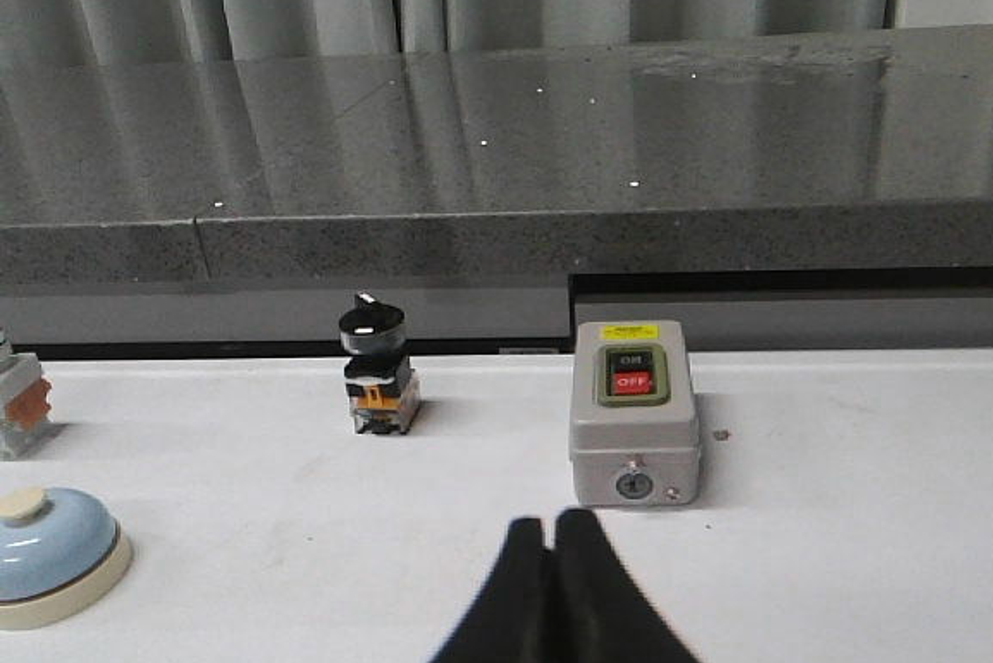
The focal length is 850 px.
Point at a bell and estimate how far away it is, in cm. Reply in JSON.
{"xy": [47, 553], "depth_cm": 35.0}
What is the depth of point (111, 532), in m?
0.376
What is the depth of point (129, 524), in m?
0.411
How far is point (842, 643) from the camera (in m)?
0.321
